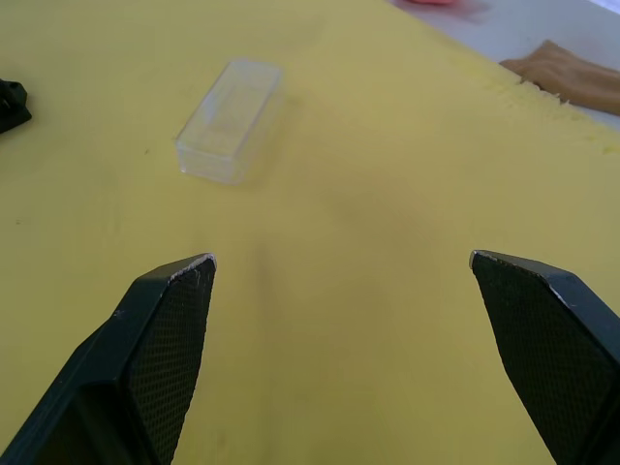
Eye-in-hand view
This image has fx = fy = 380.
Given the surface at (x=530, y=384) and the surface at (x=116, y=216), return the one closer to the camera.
the surface at (x=530, y=384)

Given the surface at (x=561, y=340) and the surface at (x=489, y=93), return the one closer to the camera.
the surface at (x=561, y=340)

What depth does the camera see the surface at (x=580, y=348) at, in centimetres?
6.2 cm

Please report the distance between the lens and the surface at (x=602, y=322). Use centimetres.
6.3 cm

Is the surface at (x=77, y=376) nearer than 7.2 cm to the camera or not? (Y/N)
Y

